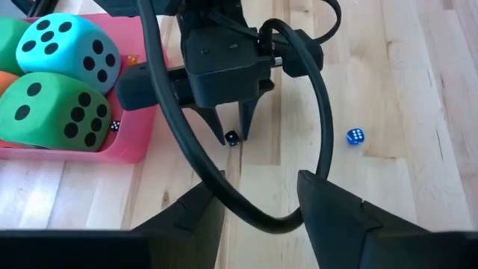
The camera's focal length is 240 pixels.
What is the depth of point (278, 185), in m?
0.26
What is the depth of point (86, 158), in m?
0.27
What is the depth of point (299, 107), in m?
0.29
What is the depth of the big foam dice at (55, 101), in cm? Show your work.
Real size ≈ 8.1 cm
Opposite edges: (53, 149), (57, 73)
Size in pixels = sqrt((57 - 53)^2 + (149 - 73)^2) = 76 px
Depth = focal length * real size / size in pixels = 240 * 8.1 / 76 = 25.6 cm
